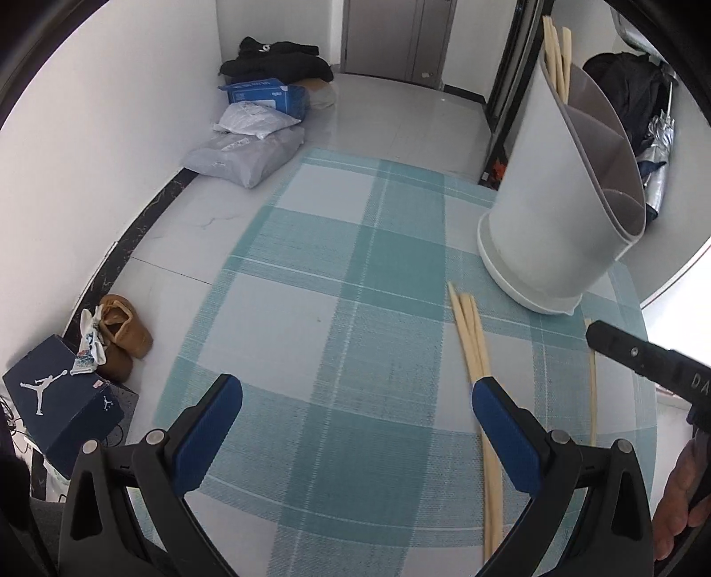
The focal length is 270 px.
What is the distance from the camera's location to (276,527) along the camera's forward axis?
0.106 metres

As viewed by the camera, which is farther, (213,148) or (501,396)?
(213,148)

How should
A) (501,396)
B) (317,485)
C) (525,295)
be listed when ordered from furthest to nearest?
(525,295)
(317,485)
(501,396)

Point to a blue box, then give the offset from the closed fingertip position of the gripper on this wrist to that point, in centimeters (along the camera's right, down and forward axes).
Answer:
[267, 95], offset (-36.8, -91.2, 73.3)

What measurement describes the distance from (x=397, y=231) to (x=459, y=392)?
0.132 meters

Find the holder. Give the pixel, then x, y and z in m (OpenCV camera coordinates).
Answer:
[545,207], at (0.112, -0.056, 0.125)

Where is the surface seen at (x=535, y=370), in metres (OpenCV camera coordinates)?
(0.130, 0.048, 0.162)

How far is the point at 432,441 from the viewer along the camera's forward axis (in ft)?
0.452

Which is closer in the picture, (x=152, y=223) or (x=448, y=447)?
(x=448, y=447)

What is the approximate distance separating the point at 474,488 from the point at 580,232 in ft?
0.525

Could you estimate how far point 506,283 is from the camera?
0.180 m

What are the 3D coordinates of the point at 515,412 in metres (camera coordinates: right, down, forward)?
(0.055, 0.037, 0.077)

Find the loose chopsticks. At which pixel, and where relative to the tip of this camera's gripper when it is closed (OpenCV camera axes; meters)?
(471,337), offset (0.078, -0.012, 0.041)

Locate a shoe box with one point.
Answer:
(57,399)

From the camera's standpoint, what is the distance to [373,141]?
107.5 cm

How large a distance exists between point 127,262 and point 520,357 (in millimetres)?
1047

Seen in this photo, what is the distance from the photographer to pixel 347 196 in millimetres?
233

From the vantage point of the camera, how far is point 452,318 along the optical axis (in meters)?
0.180

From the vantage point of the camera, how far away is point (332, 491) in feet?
0.395

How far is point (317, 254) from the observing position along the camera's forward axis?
0.197 m

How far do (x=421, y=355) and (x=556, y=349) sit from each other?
11.8 cm
